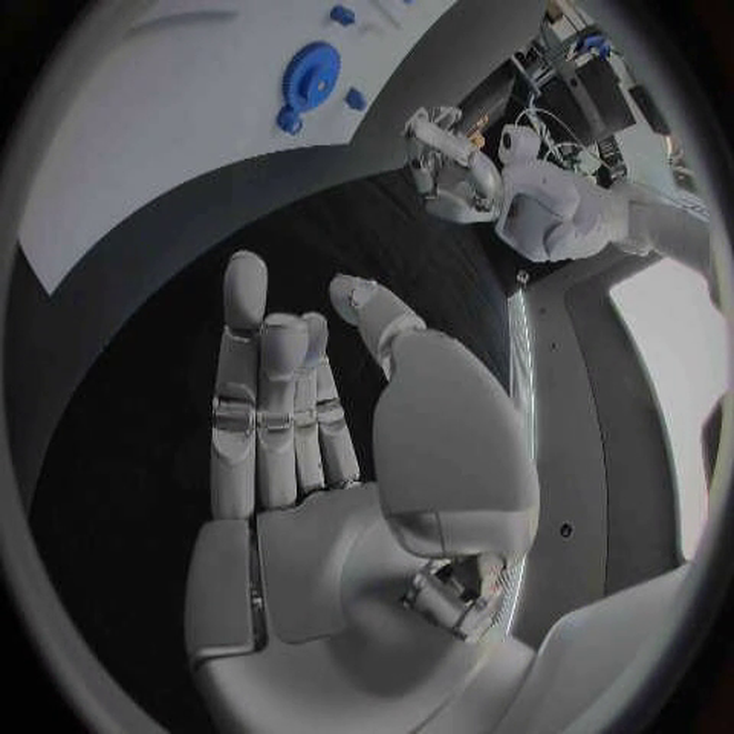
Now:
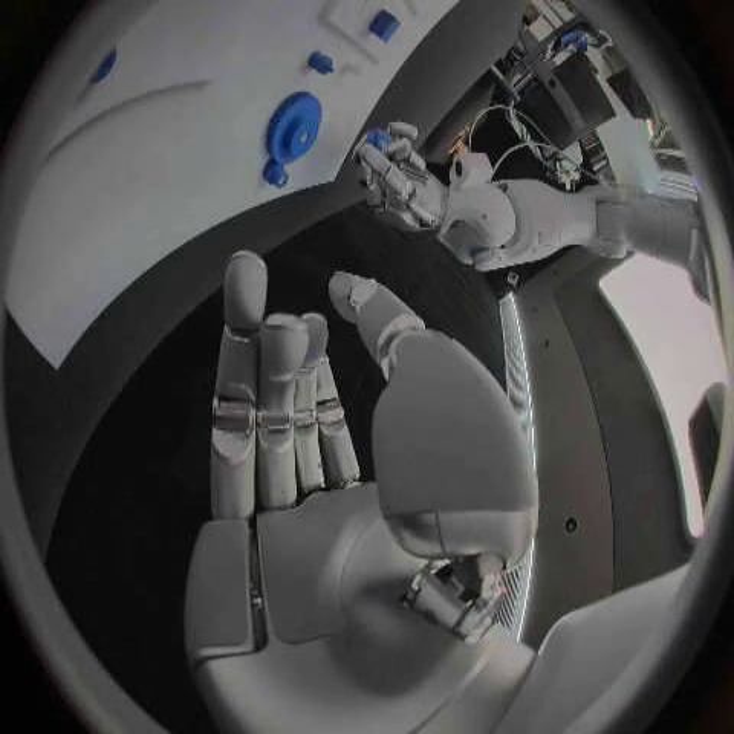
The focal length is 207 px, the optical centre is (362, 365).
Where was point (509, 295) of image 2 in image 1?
[519, 294]
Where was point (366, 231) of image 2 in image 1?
[377, 212]
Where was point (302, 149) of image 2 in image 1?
[318, 99]
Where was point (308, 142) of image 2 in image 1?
[324, 94]
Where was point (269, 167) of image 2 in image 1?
[284, 113]
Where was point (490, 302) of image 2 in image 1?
[498, 298]
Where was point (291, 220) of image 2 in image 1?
[302, 179]
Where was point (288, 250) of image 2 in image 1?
[297, 222]
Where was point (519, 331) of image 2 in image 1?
[526, 330]
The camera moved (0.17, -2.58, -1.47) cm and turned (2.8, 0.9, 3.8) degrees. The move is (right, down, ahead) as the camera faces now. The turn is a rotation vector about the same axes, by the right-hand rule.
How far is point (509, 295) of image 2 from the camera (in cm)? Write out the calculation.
Match in image 1: (519, 294)
Lens distortion: too large to triangulate
Estimated depth ≈ 221.1 cm
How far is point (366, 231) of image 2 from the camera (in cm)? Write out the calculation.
Match in image 1: (377, 212)
Lens distortion: too large to triangulate
Estimated depth ≈ 106.4 cm
